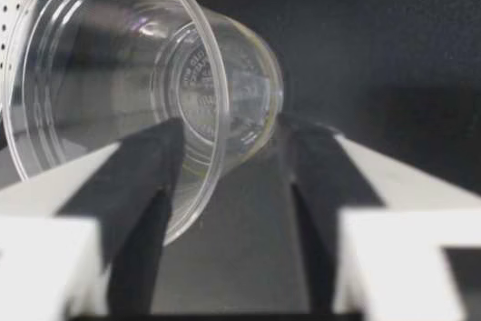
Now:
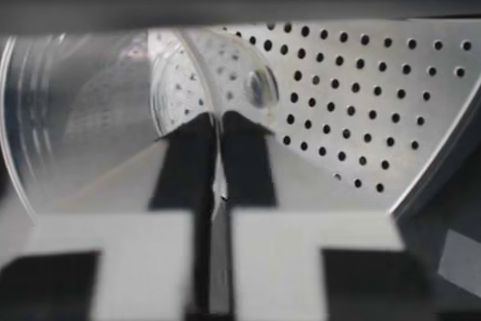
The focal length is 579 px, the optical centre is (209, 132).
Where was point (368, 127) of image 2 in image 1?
out of view
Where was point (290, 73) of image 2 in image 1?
out of view
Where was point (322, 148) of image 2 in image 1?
out of view
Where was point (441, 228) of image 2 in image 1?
hidden
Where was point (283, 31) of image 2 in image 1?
out of view
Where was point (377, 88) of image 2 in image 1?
out of view
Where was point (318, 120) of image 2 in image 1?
out of view
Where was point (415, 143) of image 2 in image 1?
[3, 64]
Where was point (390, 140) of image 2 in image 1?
out of view
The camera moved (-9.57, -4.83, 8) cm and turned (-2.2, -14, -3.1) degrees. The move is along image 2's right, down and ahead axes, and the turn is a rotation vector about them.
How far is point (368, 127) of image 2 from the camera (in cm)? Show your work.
In image 1: out of view, so can't triangulate
Depth by eye ≈ 20.9 cm
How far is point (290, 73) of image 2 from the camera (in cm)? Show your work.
In image 1: out of view, so can't triangulate
Depth by eye ≈ 23.3 cm
